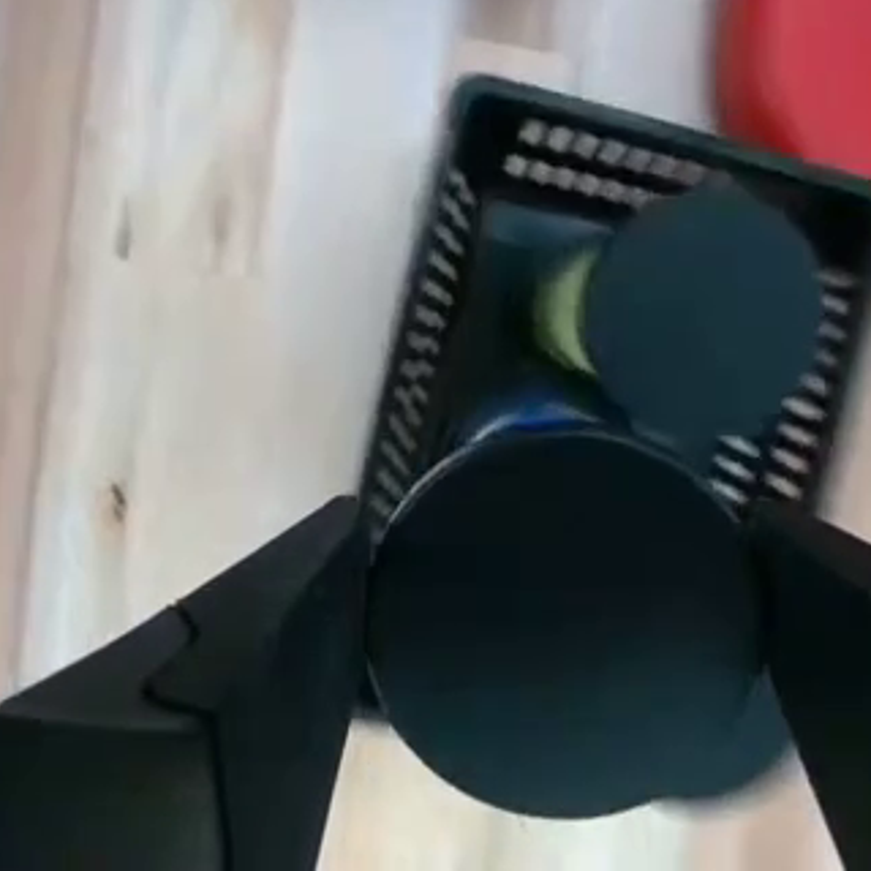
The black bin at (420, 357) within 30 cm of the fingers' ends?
Yes
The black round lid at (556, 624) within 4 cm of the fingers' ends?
Yes
